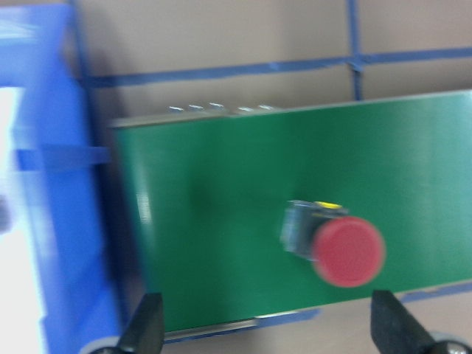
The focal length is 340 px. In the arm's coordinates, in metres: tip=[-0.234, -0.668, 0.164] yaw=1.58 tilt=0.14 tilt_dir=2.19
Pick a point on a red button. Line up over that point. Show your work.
Red button: pixel (348, 251)
Going straight down, the gripper lands at: (242, 253)
Gap right in the picture: about 0.062 m
Gap up in the picture: about 0.009 m
Picture right, in the arm's axes = (cos(yaw), sin(yaw)) = (cos(1.58), sin(1.58)) = (-0.009, 1.000)
Picture up, in the arm's axes = (-sin(yaw), cos(yaw)) = (-1.000, -0.009)
Move = gap right * picture right + gap up * picture up = 0.062 * (-0.009, 1.000) + 0.009 * (-1.000, -0.009) = (-0.010, 0.062) m
Target = tip + move = (-0.234, -0.668) + (-0.010, 0.062) = (-0.244, -0.606) m
Distance to move = sqrt((-0.010)^2 + 0.062^2) = 0.063 m
Already lined up (within 0.02 m)? 0.063 >= 0.02, so no
